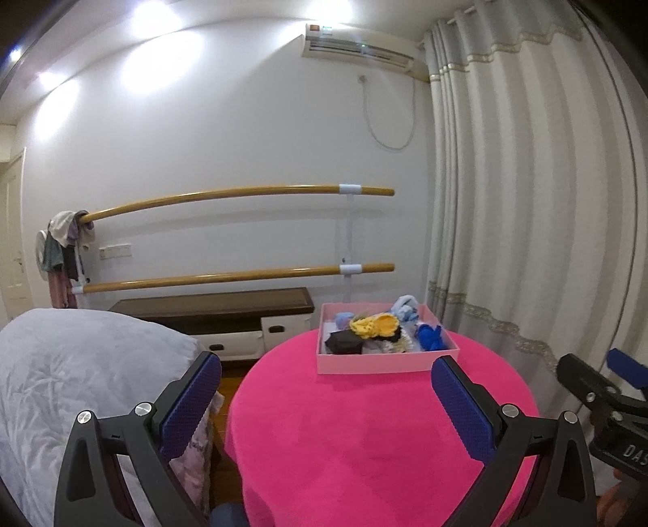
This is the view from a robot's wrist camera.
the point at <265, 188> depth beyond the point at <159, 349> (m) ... 0.727
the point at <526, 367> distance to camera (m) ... 0.932
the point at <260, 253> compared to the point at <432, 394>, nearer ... point at <432, 394>
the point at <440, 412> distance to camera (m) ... 0.336
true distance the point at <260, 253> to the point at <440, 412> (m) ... 1.469
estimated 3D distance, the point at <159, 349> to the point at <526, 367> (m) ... 1.534
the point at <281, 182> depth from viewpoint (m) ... 1.495
